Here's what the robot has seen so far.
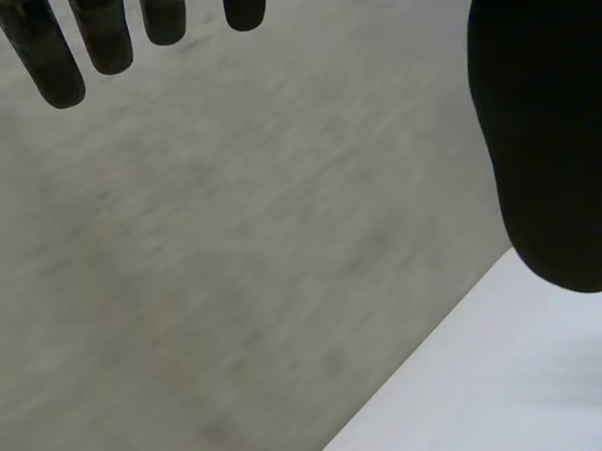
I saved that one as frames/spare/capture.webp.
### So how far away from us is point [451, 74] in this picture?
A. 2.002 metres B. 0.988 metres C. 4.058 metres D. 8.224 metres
B

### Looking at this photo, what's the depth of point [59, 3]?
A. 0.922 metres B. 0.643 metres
B

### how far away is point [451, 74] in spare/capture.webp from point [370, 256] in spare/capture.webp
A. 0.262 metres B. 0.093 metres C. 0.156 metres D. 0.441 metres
D

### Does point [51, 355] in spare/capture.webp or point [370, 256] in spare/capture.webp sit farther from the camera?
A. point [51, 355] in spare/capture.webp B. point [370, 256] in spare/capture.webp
B

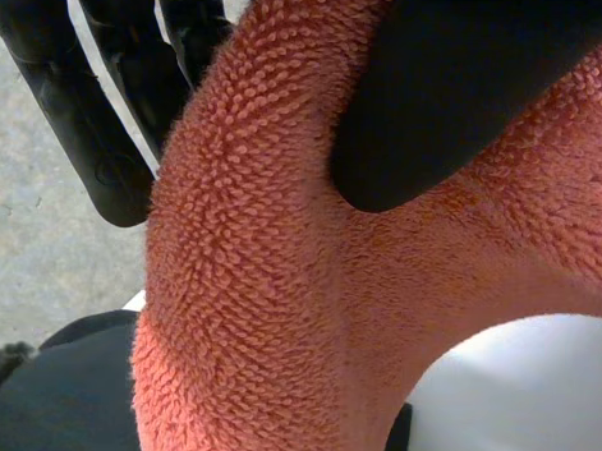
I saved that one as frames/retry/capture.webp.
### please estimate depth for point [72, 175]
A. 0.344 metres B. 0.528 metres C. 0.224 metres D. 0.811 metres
B

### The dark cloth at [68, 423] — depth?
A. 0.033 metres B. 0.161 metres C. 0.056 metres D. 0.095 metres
B

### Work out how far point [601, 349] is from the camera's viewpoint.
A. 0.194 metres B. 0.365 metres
A

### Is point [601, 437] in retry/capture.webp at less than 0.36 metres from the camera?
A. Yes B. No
A

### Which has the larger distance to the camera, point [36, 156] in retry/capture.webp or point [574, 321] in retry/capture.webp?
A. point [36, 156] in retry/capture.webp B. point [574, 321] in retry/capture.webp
A

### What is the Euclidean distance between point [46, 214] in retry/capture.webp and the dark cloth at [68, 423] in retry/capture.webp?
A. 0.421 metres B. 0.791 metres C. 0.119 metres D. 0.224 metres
A

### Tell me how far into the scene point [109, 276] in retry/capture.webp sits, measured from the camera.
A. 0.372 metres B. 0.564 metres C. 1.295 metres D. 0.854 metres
B

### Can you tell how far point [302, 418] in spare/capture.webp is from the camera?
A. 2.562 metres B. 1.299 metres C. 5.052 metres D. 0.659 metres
D

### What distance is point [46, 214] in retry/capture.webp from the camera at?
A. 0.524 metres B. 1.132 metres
A

